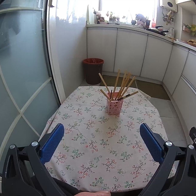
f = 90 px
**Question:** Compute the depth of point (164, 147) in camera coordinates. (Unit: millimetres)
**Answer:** ~58 mm.

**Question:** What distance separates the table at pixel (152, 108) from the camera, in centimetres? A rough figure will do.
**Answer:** ~53 cm.

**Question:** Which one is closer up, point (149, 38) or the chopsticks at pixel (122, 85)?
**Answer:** The chopsticks at pixel (122, 85).

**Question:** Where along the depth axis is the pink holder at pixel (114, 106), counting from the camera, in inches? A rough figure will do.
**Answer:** ~18 in.

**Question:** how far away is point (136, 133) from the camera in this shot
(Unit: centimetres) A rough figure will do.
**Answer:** ~40 cm.

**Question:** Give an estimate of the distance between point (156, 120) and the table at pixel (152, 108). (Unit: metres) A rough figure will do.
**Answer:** ~0.10 m.

